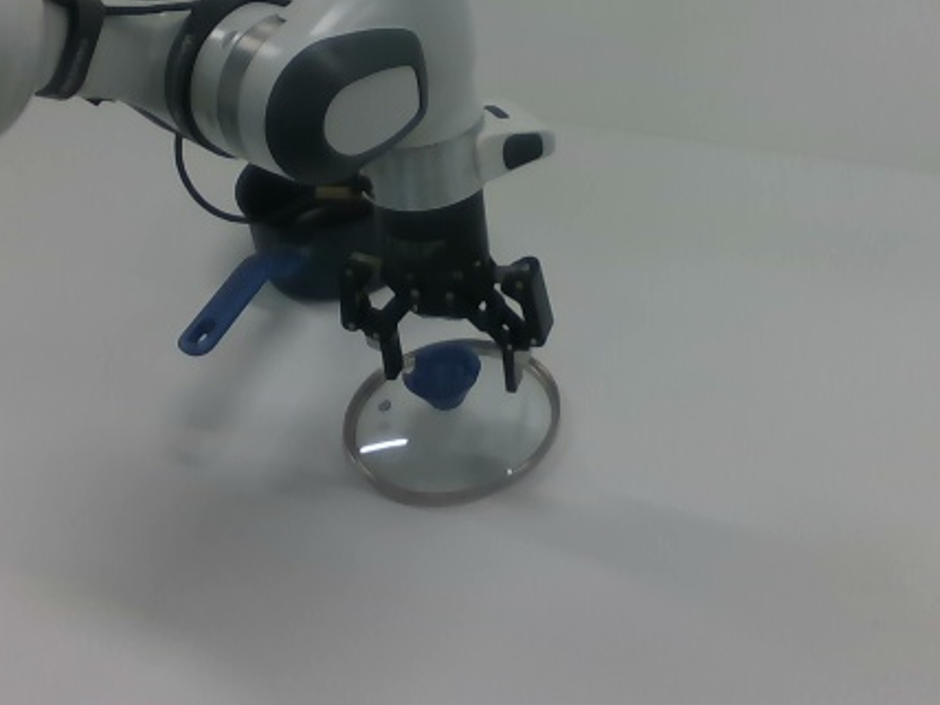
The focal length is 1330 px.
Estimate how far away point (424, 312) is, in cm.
93.4
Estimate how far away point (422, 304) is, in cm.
93.1
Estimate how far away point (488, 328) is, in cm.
91.7
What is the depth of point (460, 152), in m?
0.844
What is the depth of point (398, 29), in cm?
78.0
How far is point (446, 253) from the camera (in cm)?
87.7
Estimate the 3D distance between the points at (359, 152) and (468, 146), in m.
0.105
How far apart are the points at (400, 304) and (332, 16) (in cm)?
25.0
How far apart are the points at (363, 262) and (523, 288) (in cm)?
11.9
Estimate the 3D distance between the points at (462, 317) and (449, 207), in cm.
9.4
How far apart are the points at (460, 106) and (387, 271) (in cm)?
15.1
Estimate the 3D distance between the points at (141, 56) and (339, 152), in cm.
14.0
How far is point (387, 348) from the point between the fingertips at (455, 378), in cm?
5.5
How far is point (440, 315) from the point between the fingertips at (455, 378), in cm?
6.6
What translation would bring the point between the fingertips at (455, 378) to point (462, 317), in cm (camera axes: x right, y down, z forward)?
0.5, -5.0, -4.6
